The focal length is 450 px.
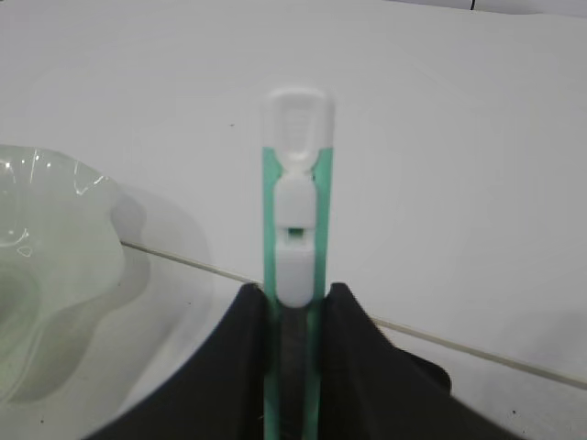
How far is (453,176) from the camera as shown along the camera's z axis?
37.1cm

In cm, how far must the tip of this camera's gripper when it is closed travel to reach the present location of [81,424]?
17.2

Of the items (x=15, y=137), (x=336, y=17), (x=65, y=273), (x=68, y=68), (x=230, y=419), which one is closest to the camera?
(x=230, y=419)

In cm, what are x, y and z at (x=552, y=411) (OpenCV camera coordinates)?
(12.9, 10.5, 22.7)

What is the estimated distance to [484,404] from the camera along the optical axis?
231 millimetres

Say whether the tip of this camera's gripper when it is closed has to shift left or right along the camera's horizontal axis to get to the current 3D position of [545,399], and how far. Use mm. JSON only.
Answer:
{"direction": "right", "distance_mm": 129}

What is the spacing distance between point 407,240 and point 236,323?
240mm

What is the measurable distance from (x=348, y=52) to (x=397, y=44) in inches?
2.58

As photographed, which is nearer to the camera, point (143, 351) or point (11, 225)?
point (143, 351)

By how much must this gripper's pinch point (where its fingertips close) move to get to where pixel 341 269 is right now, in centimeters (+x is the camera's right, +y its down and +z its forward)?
(3.2, 1.9, 17.7)

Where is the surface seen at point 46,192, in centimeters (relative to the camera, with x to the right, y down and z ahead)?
(-16.9, -0.7, 30.9)

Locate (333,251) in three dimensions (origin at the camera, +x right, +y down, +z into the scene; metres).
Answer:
(0.026, 0.034, 0.311)

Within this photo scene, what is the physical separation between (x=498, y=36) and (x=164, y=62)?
42.1cm

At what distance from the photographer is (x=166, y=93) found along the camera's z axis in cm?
48.5

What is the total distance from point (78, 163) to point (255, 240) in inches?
5.07

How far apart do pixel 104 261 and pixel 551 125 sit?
1.310 feet

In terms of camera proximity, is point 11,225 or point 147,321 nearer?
point 147,321

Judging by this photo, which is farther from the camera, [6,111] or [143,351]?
[6,111]

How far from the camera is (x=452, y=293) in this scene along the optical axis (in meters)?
0.283

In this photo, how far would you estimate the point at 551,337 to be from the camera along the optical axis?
258 millimetres

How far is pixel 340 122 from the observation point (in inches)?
17.22

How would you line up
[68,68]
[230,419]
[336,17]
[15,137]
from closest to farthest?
1. [230,419]
2. [15,137]
3. [68,68]
4. [336,17]

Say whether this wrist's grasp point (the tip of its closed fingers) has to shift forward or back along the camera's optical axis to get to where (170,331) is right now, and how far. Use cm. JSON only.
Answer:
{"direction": "forward", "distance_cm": 14.5}

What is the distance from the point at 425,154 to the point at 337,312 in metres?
0.320

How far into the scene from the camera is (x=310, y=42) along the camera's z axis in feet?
1.899

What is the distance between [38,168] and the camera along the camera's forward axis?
31.1cm

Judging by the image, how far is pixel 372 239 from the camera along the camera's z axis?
31.9 centimetres
